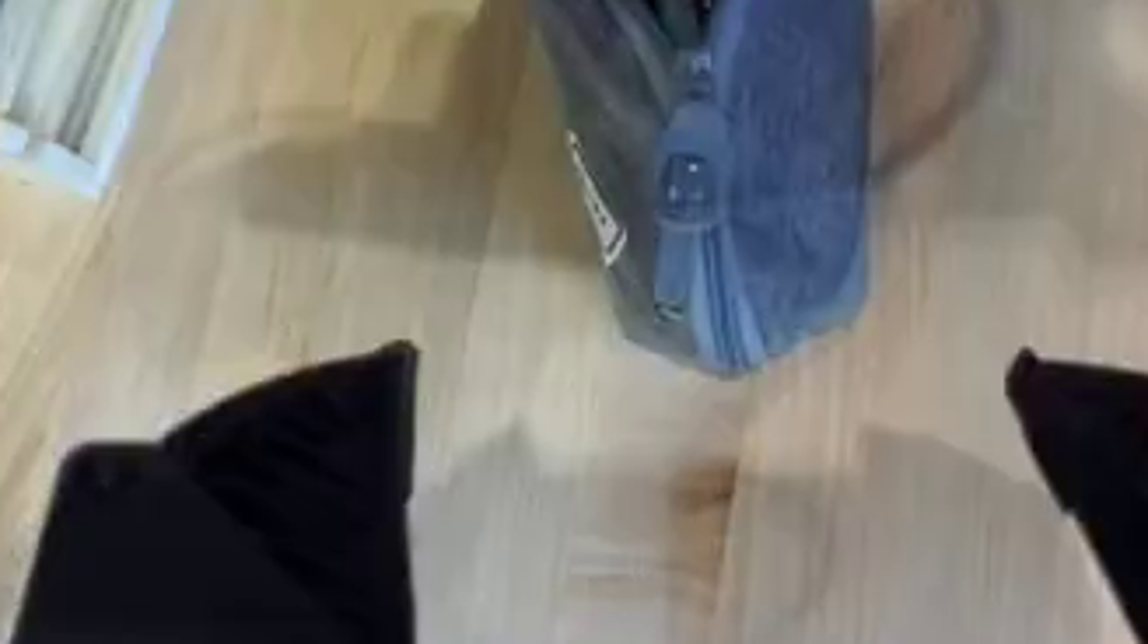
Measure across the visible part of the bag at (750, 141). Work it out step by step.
Actual span ≈ 8.9 cm
Edges: (581, 189), (871, 108)
Span in the image = √((871 - 581)² + (189 - 108)²) = 301 px
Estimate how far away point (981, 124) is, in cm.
39.5
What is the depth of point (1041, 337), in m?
0.378
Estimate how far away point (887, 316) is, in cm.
39.0
